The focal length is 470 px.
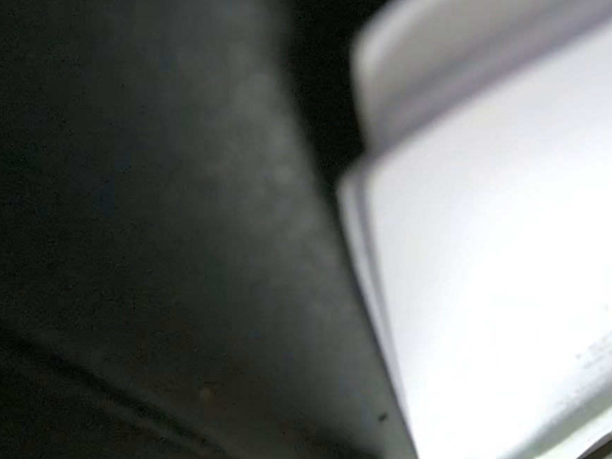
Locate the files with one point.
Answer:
(570, 202)

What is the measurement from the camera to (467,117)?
4.5 centimetres

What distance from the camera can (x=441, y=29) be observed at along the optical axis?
0.043 metres

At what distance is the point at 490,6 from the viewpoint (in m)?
0.042

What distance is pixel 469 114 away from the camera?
4.5cm

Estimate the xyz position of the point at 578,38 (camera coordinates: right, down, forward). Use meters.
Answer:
(0.027, -0.018, 0.043)

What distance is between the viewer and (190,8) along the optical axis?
4.1 cm

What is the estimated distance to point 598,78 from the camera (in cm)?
4.5

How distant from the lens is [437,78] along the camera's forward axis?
0.146 ft

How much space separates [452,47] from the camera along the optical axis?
43 millimetres

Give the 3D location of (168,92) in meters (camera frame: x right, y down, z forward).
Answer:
(-0.011, -0.011, 0.044)
